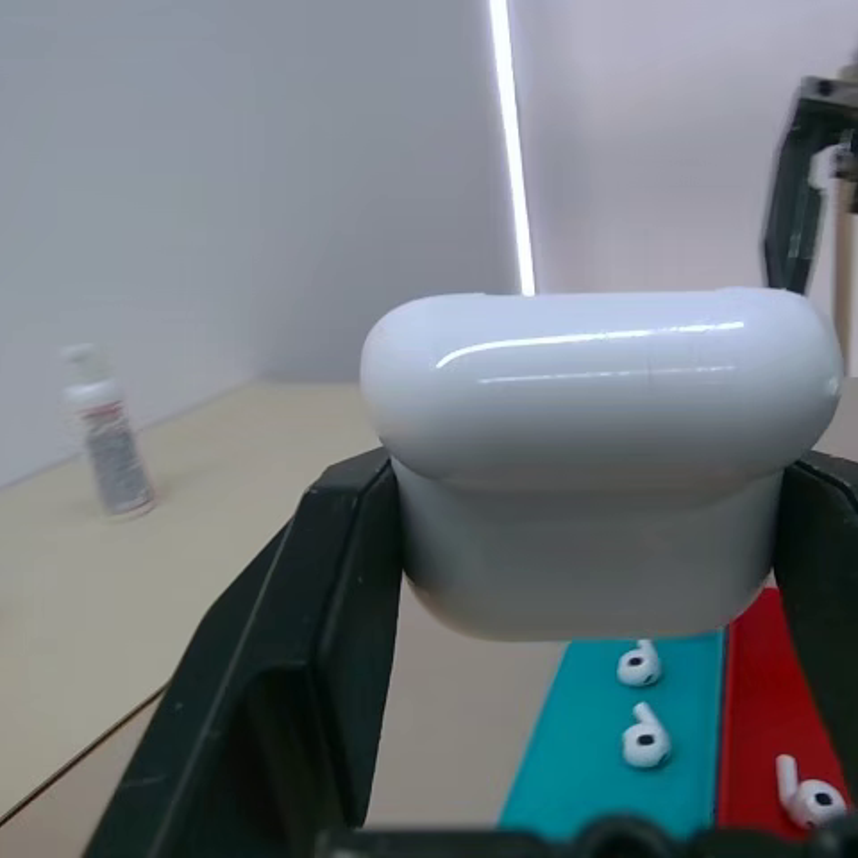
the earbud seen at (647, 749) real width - 0.6 inches
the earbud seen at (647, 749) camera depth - 9.6 inches
